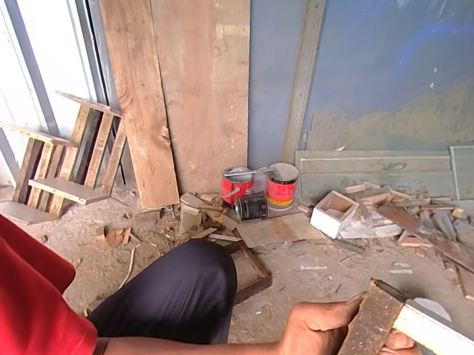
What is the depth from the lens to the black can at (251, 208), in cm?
113.8
